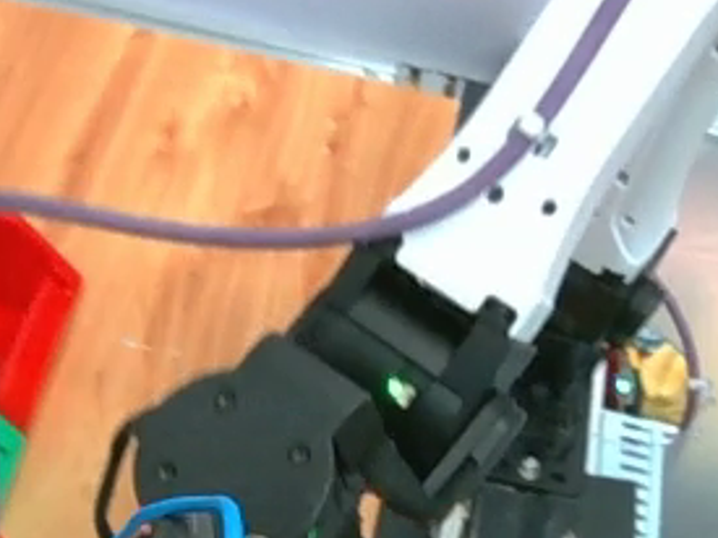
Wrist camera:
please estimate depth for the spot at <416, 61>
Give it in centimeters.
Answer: approx. 99.5cm
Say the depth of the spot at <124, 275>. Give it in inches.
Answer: approx. 29.4in
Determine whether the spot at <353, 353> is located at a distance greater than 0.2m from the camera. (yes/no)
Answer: yes
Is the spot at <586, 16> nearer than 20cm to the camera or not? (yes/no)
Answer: no
